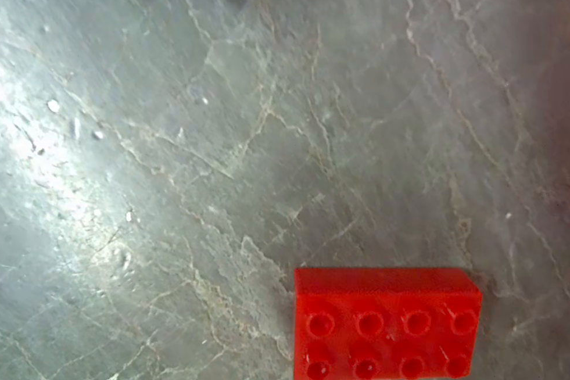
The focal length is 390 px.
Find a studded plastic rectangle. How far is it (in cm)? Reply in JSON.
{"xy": [384, 322], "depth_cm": 12.8}
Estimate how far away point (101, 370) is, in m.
0.145
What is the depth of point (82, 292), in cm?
13.6
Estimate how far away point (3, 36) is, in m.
0.113
